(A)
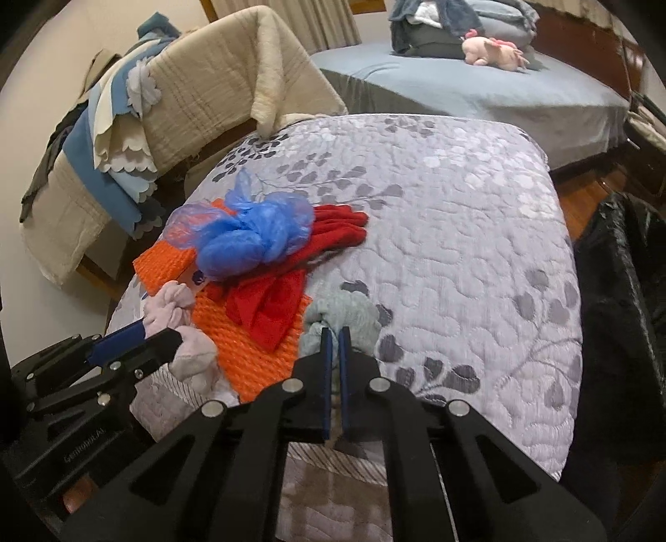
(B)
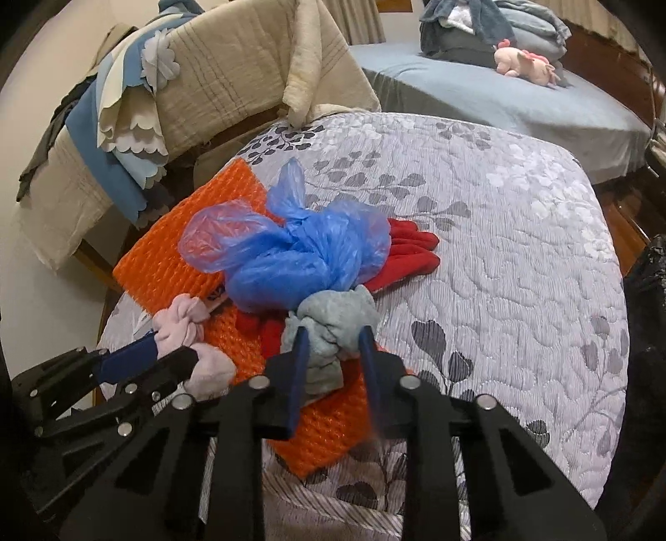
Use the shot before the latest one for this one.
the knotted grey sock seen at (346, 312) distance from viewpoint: 131 mm
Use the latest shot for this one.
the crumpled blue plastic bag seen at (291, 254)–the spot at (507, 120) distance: 627 mm
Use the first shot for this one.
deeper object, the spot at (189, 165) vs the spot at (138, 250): the spot at (189, 165)
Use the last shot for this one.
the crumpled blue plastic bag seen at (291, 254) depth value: 133 mm
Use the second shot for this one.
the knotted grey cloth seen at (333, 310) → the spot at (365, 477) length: 111 mm
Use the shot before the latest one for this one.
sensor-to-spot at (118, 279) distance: 1028 mm
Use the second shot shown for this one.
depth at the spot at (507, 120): 421 mm
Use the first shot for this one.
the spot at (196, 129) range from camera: 453 mm
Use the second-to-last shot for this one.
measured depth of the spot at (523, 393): 130 mm
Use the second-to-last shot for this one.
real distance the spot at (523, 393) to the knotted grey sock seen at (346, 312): 143 mm
